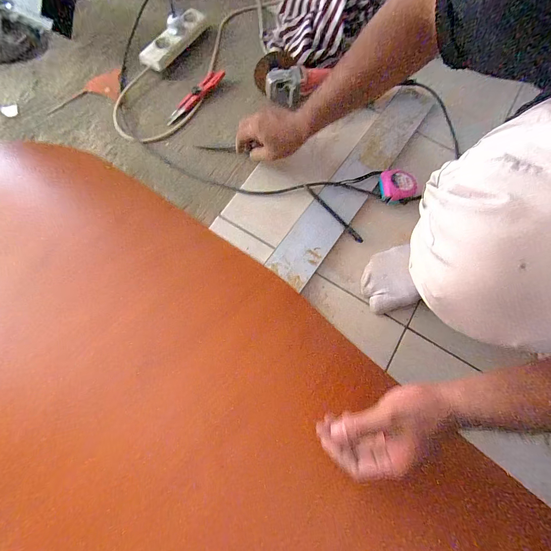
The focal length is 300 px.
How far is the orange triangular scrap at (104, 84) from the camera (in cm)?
68.1
